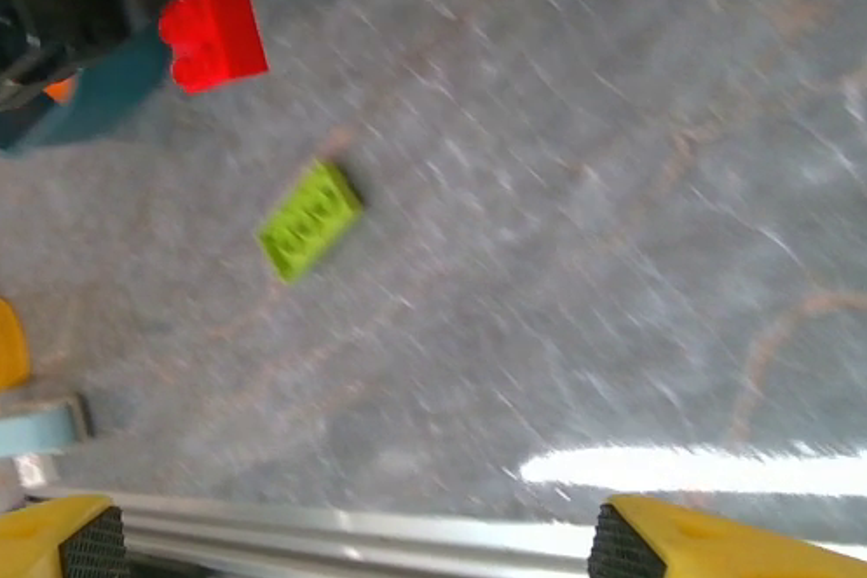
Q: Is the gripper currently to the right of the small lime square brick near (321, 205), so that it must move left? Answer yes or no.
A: Yes
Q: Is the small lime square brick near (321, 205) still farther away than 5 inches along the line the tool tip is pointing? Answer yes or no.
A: Yes
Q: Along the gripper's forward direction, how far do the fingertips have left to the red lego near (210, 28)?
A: Approximately 18.7 centimetres.
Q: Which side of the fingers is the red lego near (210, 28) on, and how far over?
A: That's 5.2 centimetres left.
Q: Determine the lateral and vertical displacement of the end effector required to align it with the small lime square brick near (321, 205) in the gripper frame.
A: You'd move 1.6 centimetres left and 4.6 centimetres down.
